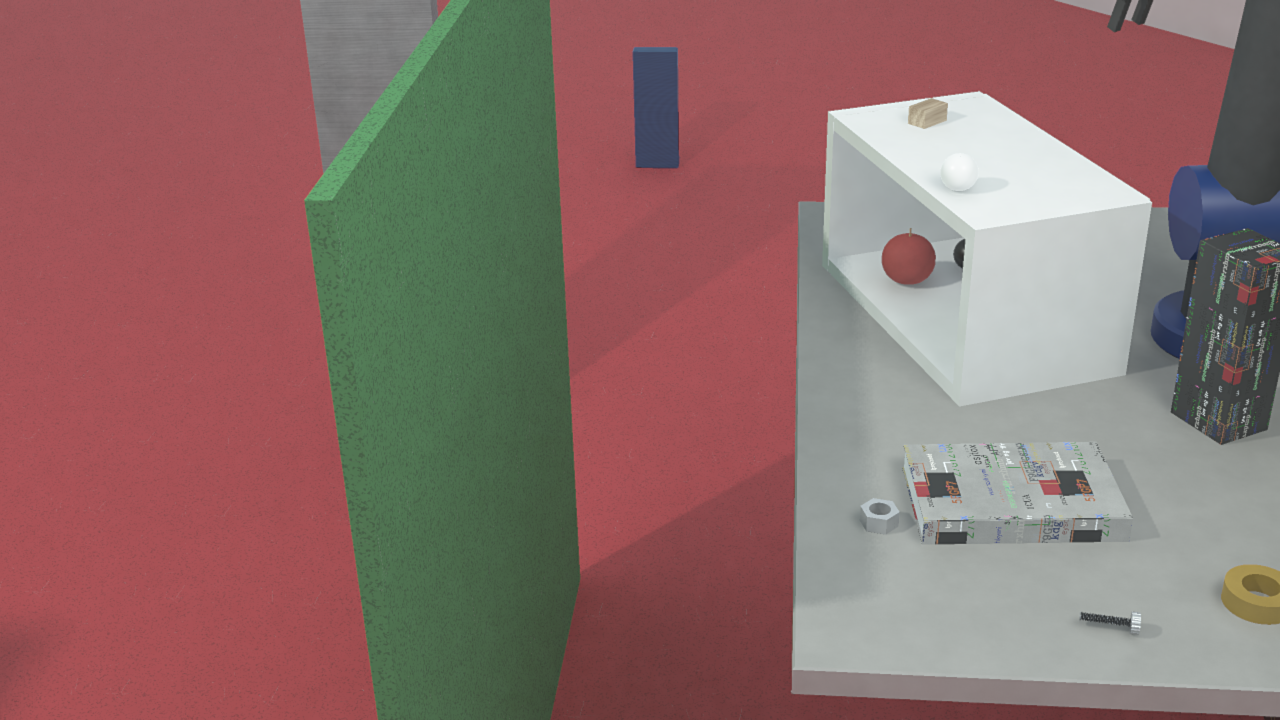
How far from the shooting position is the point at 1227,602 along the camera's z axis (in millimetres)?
1312

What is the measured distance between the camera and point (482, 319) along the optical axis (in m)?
1.63

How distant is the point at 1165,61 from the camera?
4.72m

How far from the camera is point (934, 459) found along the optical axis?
1.48 meters

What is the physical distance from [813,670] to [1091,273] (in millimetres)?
583

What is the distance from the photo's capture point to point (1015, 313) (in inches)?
62.41

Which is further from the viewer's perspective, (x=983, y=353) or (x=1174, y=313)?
(x=1174, y=313)

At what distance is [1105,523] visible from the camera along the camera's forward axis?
54.84 inches

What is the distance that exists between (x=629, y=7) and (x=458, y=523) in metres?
4.10

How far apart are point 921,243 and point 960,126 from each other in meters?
0.14

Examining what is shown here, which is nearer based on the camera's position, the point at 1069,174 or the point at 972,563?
the point at 972,563

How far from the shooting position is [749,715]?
2.20 metres

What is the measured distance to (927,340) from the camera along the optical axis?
171.5 centimetres

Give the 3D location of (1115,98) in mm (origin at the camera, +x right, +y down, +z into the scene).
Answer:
(1394, -766, 4440)

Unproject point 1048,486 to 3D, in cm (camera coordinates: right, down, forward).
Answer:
(38.8, 12.0, 143.8)

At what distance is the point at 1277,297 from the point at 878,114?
53.3 cm

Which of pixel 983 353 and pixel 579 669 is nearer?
pixel 983 353
